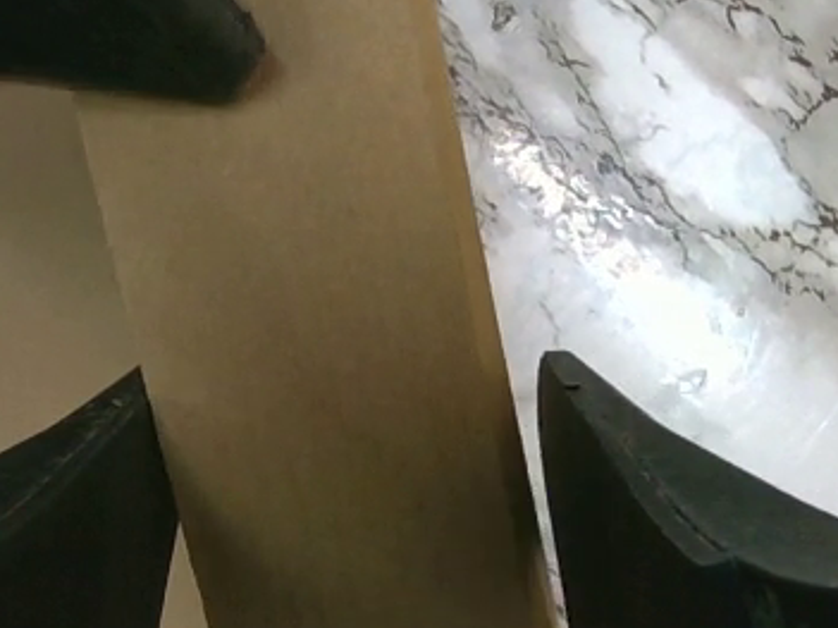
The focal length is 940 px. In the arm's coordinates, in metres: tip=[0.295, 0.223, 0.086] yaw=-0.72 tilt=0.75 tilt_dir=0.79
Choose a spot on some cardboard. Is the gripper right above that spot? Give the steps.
Cardboard: pixel (294, 232)
Going straight down, the gripper lands at: (362, 372)
Gap right in the picture ≈ -0.009 m
Gap up in the picture ≈ 0.025 m
Picture right, in the arm's axes = (cos(yaw), sin(yaw)) = (cos(-0.72), sin(-0.72)) = (0.752, -0.659)
Picture up, in the arm's axes = (-sin(yaw), cos(yaw)) = (0.659, 0.752)
Move = gap right × picture right + gap up × picture up = -0.009 × (0.752, -0.659) + 0.025 × (0.659, 0.752) = (0.010, 0.025) m
Goal = tip + move = (0.295, 0.223) + (0.010, 0.025) = (0.305, 0.248) m
Distance to move = √(0.010² + 0.025²) = 0.027 m
Lined up (within 0.02 m)? 0.027 ≥ 0.02, so no
